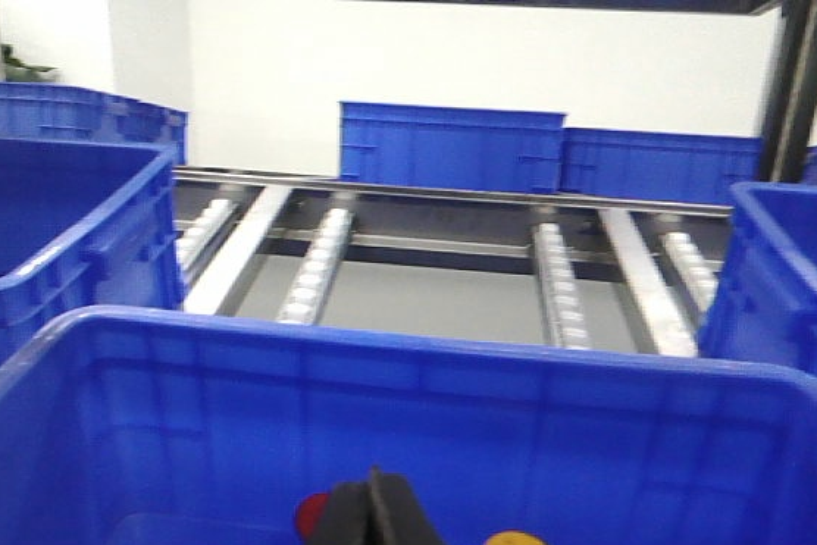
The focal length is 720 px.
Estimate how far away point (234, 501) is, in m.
0.489
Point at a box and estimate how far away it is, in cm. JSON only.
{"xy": [41, 226], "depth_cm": 77.4}
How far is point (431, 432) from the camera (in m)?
0.436
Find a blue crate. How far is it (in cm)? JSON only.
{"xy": [400, 146], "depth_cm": 143.3}
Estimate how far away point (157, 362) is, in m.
0.438
